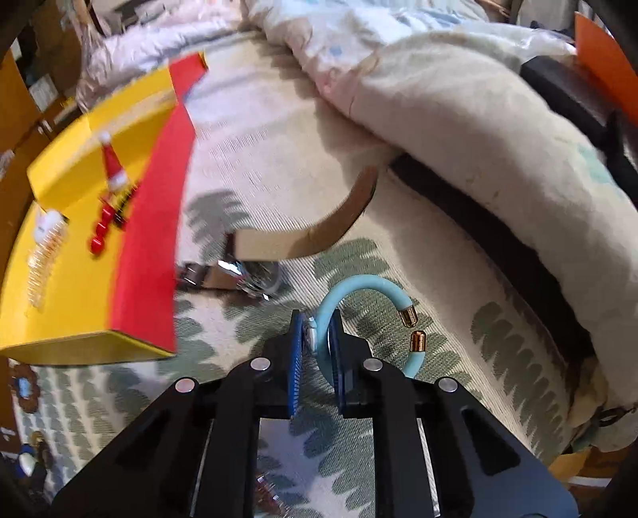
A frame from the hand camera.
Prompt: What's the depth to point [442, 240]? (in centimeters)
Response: around 17.7 centimeters

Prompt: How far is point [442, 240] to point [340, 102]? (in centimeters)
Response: around 16.8 centimeters

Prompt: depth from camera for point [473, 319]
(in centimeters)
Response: around 14.4 centimeters

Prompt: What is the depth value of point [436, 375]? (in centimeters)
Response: around 12.5 centimeters

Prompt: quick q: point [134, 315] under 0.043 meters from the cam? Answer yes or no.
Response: no

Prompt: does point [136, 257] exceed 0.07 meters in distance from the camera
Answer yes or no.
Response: yes

